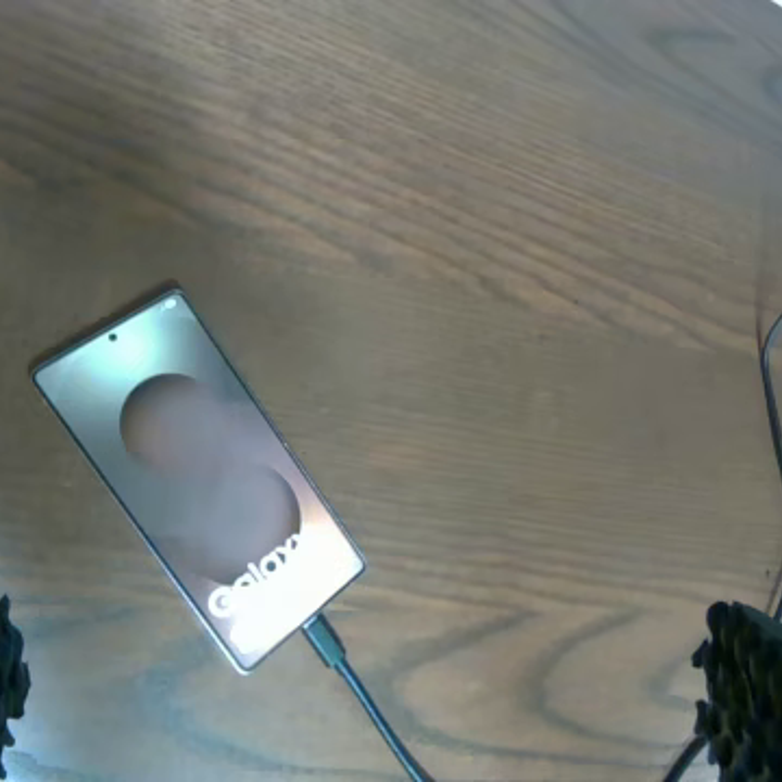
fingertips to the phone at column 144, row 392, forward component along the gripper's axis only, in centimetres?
Approx. 21.5 cm

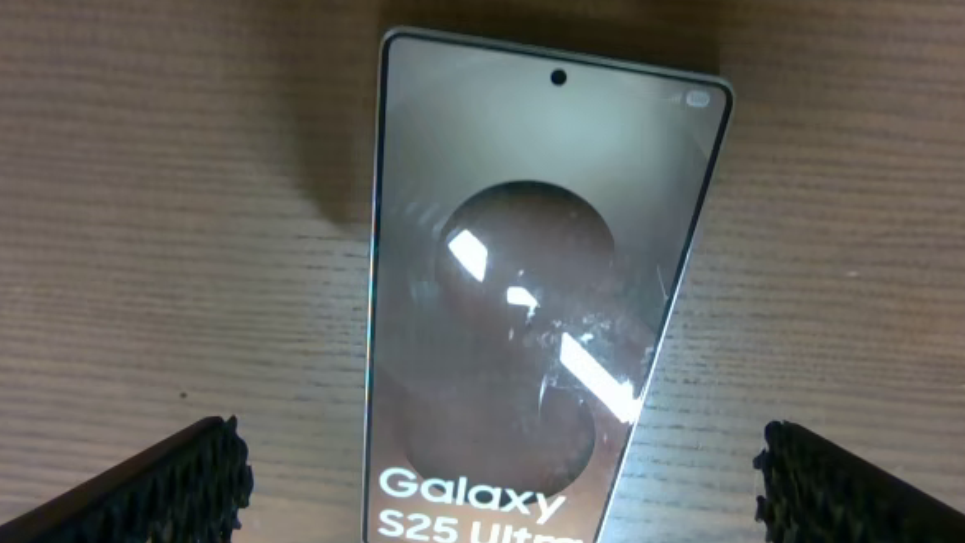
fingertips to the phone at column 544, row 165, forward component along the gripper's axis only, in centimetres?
Approx. 5.1 cm

